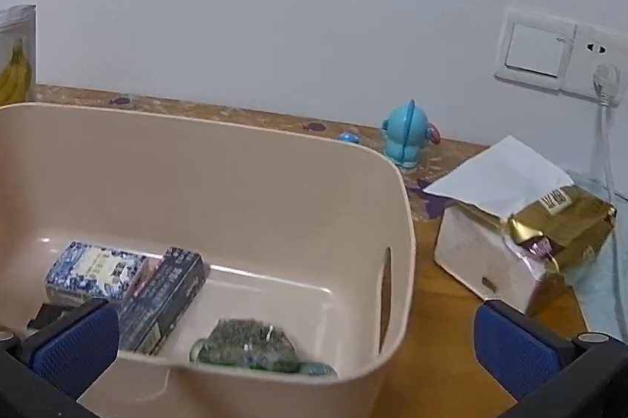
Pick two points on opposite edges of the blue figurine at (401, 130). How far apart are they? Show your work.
Physical size ≈ 6.0 cm
Edges: (387, 116), (425, 154)
Size in pixels = √((425 − 387)² + (154 − 116)²) = 54 px
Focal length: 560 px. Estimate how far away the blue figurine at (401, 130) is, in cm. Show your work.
Distance = focal length × physical size ÷ size in pixels = 560 × 6.0 ÷ 54 = 62.2 cm
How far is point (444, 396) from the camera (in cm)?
33.2
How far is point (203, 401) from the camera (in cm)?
20.0
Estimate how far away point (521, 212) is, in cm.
40.0
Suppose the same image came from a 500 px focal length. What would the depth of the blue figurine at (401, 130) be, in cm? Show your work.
Distance = focal length × physical size ÷ size in pixels = 500 × 6.0 ÷ 54 = 55.6 cm
